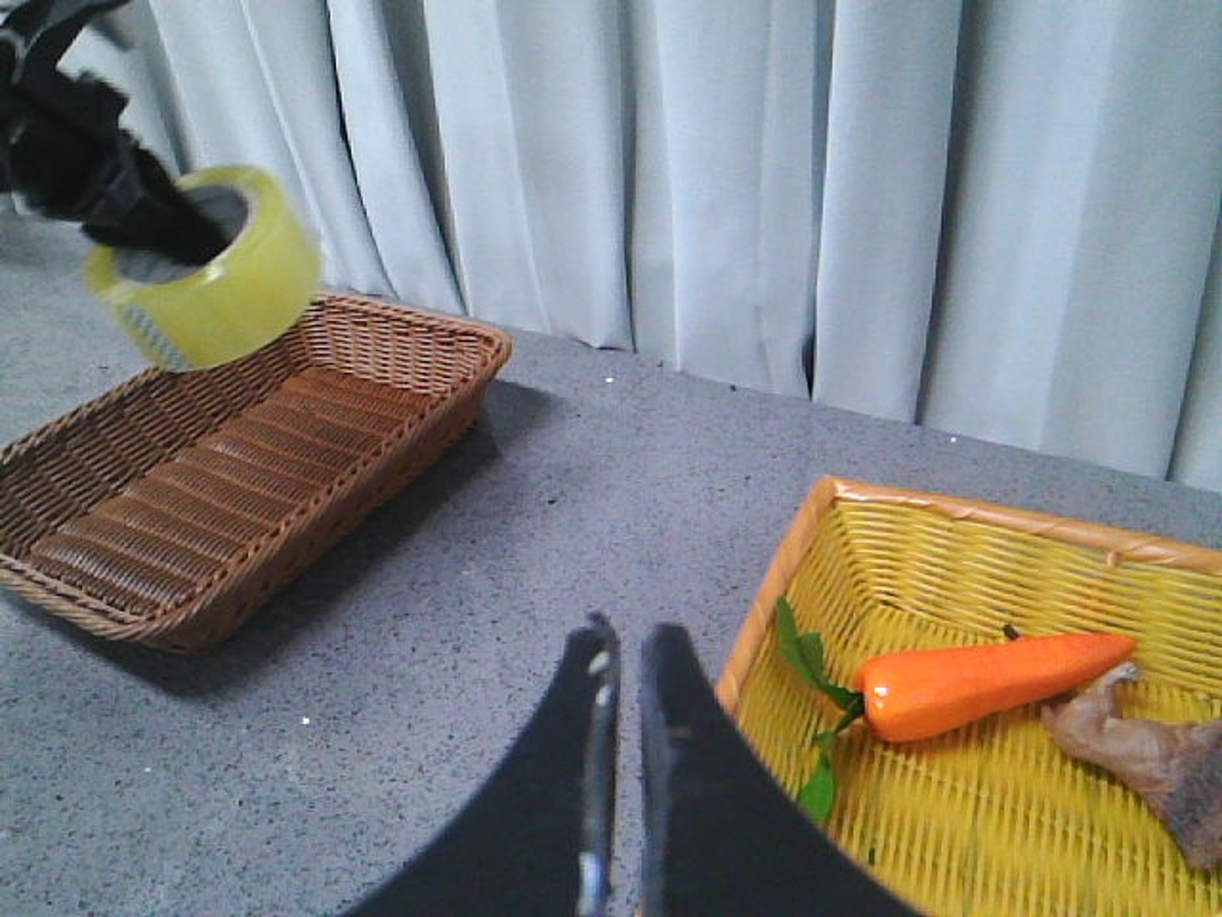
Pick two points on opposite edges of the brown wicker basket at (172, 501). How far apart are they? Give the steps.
Real span ≈ 34.0 cm
Edges: (20, 594), (502, 333)
Apparent span = √((502 − 20)² + (594 − 333)²) = 548 px
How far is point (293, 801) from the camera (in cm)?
46.3
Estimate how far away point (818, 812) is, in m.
0.415
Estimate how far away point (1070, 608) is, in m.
0.486
